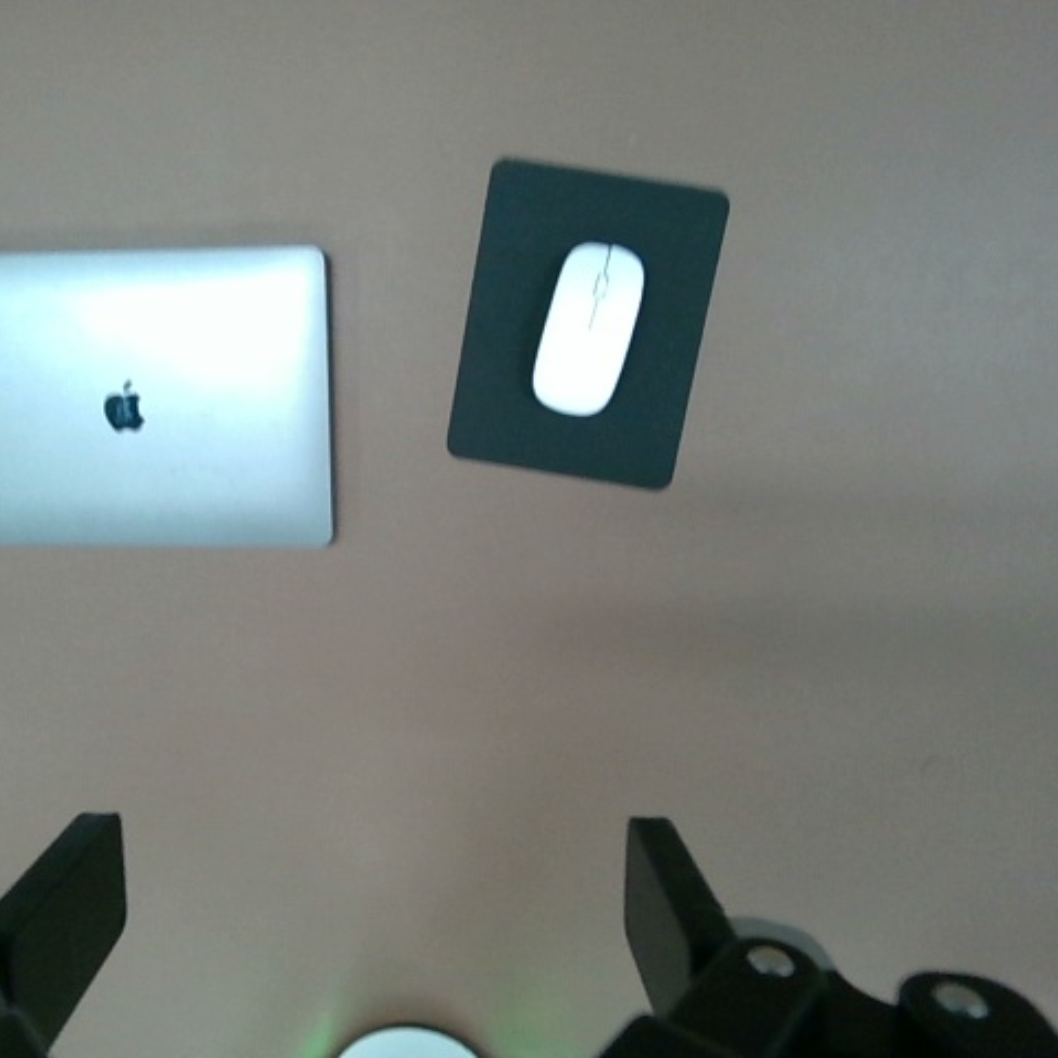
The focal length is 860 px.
Prompt: How broad is the mouse?
Response: Around 5.7 centimeters, I'd say.

Prompt: how long is the thing, the mouse
Response: around 11.3 centimeters

Prompt: Distance of the mouse from the lens?
Response: It's about 56.9 centimeters away.

